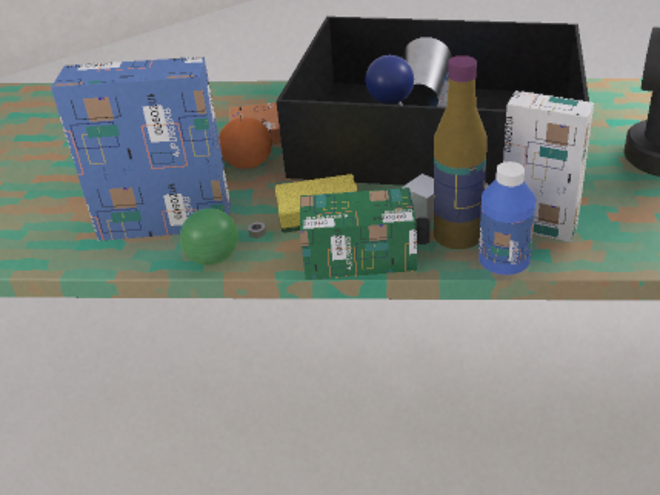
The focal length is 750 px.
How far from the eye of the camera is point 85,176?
90.9 centimetres

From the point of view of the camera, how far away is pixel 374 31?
1.197 m

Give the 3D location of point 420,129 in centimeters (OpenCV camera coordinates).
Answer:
(11.7, -15.2, 95.7)

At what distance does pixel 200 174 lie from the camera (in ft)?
2.995

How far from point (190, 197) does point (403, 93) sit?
312mm

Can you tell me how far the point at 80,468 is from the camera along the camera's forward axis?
1.499 m

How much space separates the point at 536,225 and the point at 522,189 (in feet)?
0.364

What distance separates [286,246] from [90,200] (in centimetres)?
24.1

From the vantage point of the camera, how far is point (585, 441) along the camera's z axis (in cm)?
143.4

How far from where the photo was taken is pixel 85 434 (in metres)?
1.561

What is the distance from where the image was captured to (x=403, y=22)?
117.6 cm

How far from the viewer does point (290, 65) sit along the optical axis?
9.410 ft

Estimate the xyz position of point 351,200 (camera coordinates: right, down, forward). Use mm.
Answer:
(25, -55, 872)

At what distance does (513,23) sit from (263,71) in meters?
1.812

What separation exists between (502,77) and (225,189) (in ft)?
1.682

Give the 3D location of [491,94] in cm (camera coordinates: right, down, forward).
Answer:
(26.3, -25.0, 120.1)

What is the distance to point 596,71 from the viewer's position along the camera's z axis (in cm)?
266.1
